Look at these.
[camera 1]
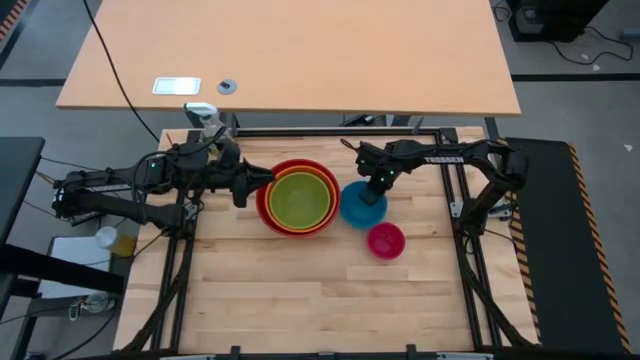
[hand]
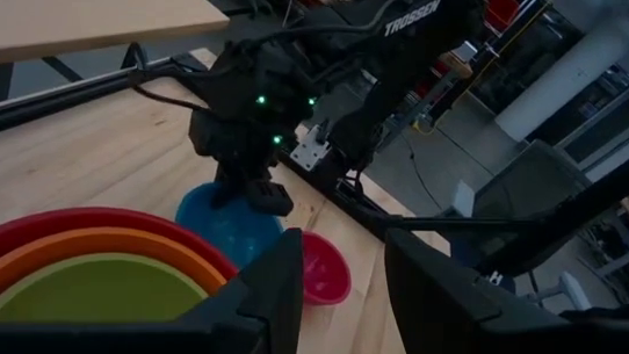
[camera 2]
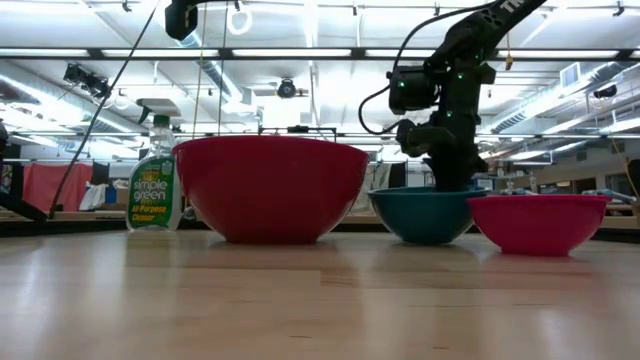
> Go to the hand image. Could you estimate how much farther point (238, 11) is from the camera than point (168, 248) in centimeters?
295.7
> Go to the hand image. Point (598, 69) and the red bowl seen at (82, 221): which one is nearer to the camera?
red bowl seen at (82, 221)
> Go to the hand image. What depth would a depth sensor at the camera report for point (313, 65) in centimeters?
38.1
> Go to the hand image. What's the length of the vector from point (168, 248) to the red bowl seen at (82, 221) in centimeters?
7.5
